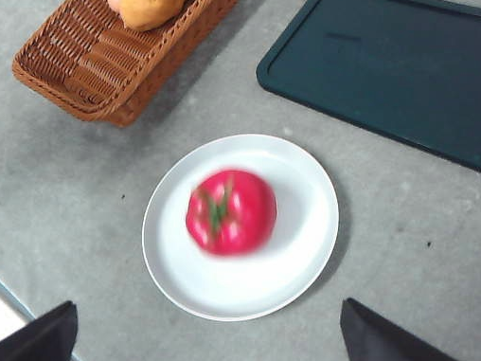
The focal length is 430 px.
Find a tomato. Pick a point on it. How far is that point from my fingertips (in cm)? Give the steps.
Where the fingertips would meet: pixel (212, 313), depth ≈ 12.3 cm
Tomato: pixel (230, 213), depth ≈ 34.6 cm
Forward = object depth - fingertip depth = 34.6 - 12.3 = 22.3 cm
Right of the fingertips ≈ 1.6 cm
Down from the fingertips ≈ -2.7 cm
Distance = √(forward² + right² + down²) = √(22.3² + 1.6² + (-2.7)²) = 22.5 cm
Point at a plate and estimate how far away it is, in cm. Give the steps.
Pixel: (296, 261)
Opposite edges: (142, 227), (338, 227)
Size in pixels = 338 - 142 = 196 px
Actual size ≈ 18.6 cm
Distance from the camera = focal length · actual size / size in pixels = 430 · 18.6 / 196 = 40.8 cm
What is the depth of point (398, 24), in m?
0.45
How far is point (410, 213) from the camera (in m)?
0.36
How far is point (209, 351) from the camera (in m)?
0.37
